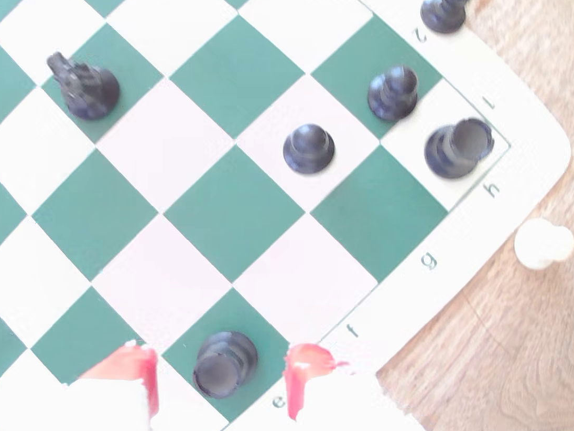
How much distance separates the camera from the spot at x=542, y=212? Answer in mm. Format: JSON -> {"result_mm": 228}
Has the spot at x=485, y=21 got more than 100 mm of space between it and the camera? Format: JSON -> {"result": true}
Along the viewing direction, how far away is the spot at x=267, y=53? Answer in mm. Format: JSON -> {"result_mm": 230}
